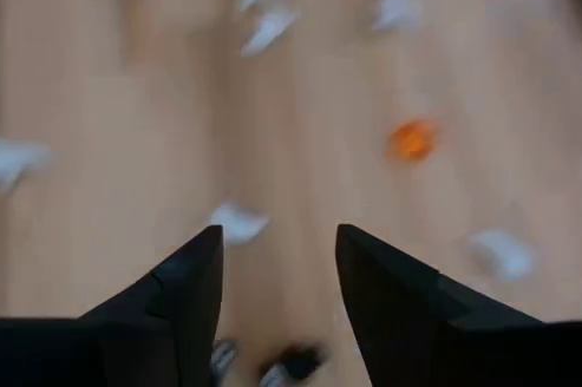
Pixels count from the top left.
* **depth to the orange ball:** 8.7 in
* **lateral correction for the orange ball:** right: 3.4 in
